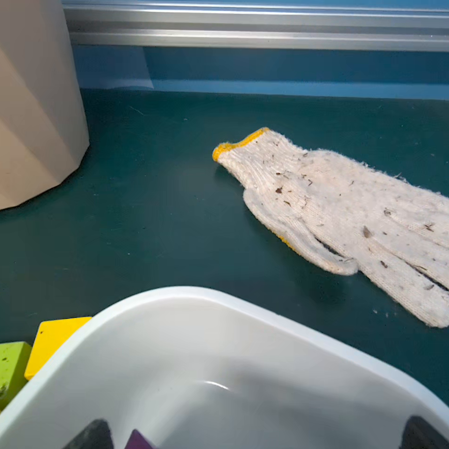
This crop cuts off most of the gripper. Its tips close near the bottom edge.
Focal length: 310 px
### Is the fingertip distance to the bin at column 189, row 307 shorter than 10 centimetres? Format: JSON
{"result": true}

